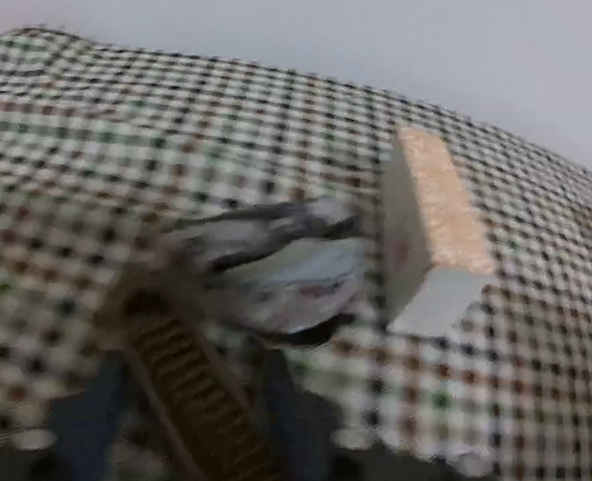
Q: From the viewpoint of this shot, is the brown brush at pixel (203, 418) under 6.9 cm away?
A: No.
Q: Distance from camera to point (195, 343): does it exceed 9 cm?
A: Yes.
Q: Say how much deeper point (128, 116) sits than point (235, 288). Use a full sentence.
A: The difference in camera distance, point (128, 116) minus point (235, 288), is 7.8 cm.
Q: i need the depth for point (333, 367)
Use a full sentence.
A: Point (333, 367) has a depth from the camera of 14.0 cm.
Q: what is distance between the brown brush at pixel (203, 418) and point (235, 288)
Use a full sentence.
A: Measured point to point, the brown brush at pixel (203, 418) and point (235, 288) are 4.6 cm apart.
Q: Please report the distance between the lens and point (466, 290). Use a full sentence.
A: From the viewpoint of this photo, point (466, 290) is 13.2 cm away.
